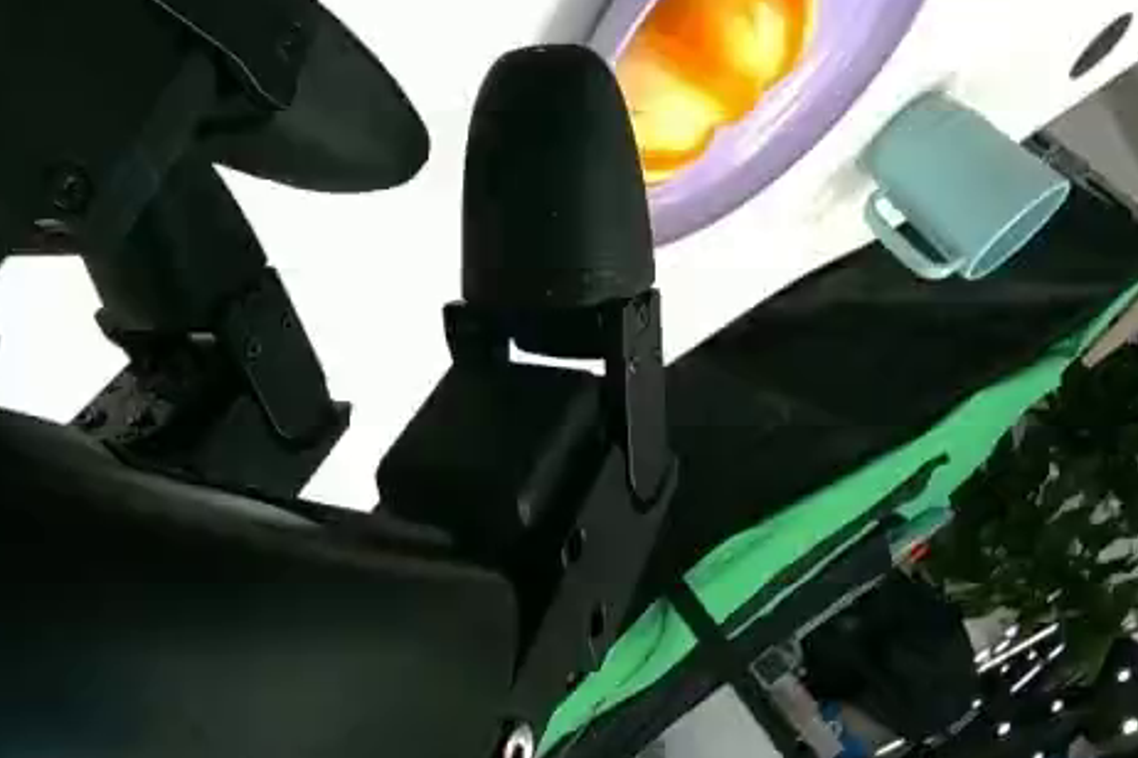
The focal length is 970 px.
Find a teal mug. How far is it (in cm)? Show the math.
Pixel: (971, 193)
Edge pixels: (899, 257), (999, 132)
Size in the image = sqrt((999 - 899)^2 + (257 - 132)^2) = 160 px
Actual size: about 9.0 cm
Depth = focal length * actual size / size in the image = 970 * 9.0 / 160 = 54.6 cm
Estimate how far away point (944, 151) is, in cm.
55.6
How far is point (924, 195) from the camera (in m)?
0.565
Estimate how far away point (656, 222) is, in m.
0.452
